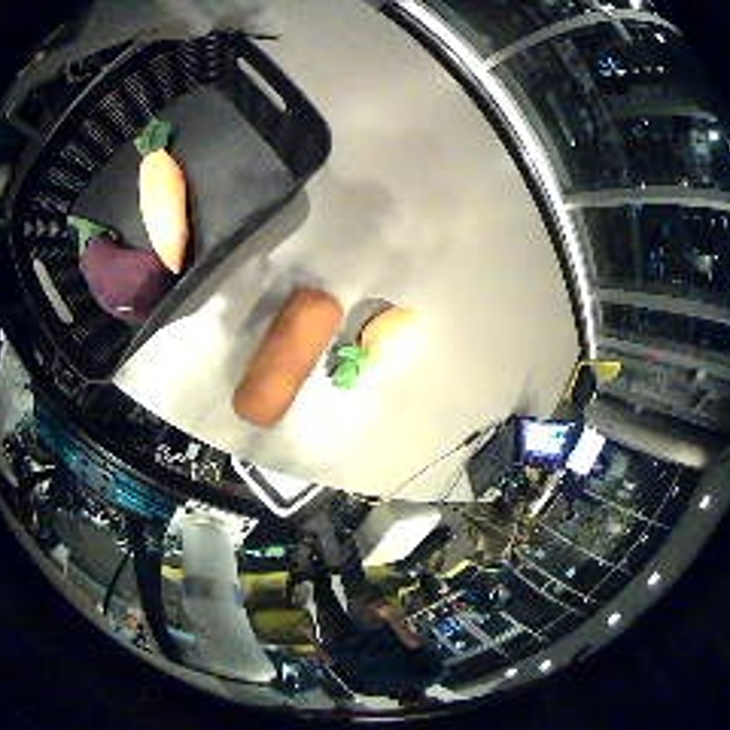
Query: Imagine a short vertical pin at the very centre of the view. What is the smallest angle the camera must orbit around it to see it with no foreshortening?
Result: 57 degrees
